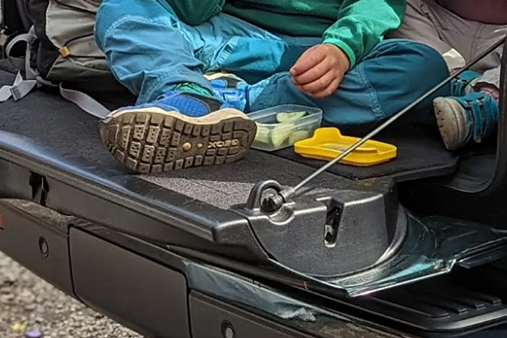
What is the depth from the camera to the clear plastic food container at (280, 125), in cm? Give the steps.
Opposite edges: (256, 133), (322, 119)
Physical size parallel to the image plane ≈ 12.8 cm
Apparent size = √((322 - 256)² + (133 - 119)²) = 67 px
Focal length ≈ 1380 px
Depth = focal length · physical size / apparent size = 1380 · 12.8 / 67 = 263.6 cm
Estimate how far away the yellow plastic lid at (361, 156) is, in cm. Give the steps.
Opposite edges: (297, 141), (395, 157)
Physical size parallel to the image plane ≈ 17.6 cm
Apparent size = √((395 - 297)² + (157 - 141)²) = 99 px
Depth = focal length · physical size / apparent size = 1380 · 17.6 / 99 = 245.3 cm
